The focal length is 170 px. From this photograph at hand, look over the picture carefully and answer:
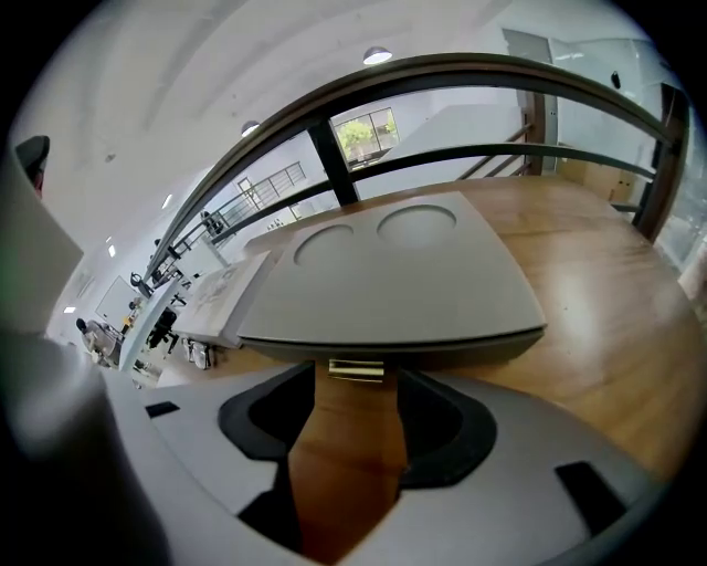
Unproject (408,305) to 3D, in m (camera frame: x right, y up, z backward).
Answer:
(0.034, -0.015, -0.105)

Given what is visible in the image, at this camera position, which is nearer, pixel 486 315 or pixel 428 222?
pixel 486 315

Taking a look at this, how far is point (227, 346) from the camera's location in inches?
8.09

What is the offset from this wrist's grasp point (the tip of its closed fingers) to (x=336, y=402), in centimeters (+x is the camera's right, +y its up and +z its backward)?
(-0.9, -5.0, -1.8)

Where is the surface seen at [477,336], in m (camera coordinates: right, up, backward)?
(0.066, -0.029, -0.076)

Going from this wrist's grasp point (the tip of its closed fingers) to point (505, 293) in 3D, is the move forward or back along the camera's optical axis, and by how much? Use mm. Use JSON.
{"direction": "back", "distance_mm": 24}

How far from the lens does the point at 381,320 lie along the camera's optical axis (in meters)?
0.10

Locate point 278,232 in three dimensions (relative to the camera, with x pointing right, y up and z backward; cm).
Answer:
(-23.8, 15.5, -48.1)

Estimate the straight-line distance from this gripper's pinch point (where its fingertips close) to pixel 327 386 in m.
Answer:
0.06

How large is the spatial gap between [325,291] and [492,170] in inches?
89.26

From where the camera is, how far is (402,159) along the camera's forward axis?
1.185ft

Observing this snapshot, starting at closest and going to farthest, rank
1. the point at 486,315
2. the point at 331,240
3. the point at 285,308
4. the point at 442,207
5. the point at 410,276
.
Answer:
1. the point at 486,315
2. the point at 410,276
3. the point at 285,308
4. the point at 442,207
5. the point at 331,240

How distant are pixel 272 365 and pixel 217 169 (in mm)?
665

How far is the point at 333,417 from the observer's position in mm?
116

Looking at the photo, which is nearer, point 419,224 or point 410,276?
point 410,276

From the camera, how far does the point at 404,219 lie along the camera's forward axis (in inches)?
6.93

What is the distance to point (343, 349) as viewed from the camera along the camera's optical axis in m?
0.11

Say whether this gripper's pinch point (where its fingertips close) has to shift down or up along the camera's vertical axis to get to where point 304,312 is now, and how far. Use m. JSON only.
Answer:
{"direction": "up", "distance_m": 0.028}

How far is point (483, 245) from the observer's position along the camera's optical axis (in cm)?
11.2

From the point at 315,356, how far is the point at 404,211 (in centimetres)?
18.2

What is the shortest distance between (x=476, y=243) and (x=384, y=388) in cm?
13.9

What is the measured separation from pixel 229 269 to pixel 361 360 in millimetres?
364

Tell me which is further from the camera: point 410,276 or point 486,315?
point 410,276

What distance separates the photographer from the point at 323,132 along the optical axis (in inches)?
13.01

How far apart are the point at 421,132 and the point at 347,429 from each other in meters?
2.11

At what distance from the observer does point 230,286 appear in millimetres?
255

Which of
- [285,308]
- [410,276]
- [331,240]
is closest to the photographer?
[410,276]
